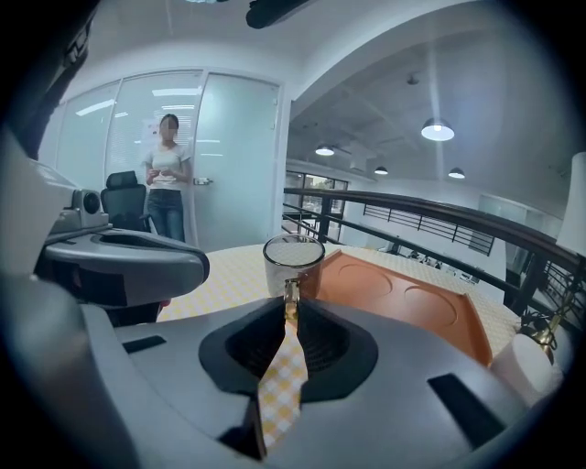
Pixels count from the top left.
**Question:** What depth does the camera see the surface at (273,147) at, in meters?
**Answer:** Approximately 1.47 m

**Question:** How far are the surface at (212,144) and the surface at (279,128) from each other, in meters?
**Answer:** Approximately 0.78 m

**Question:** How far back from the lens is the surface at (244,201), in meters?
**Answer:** Approximately 1.56 m

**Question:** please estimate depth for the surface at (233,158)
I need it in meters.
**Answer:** Approximately 1.36 m

